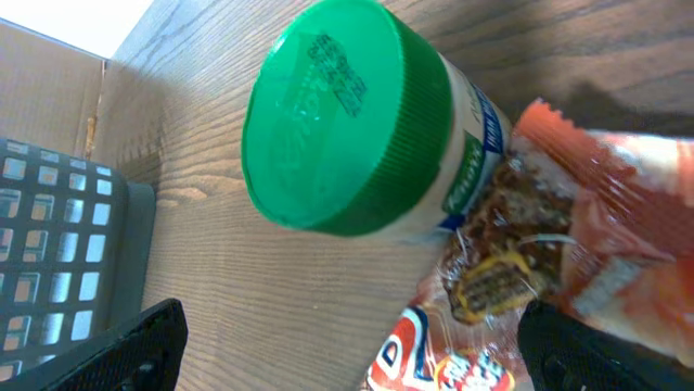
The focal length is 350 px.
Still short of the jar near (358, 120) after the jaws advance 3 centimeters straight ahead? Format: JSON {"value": false}
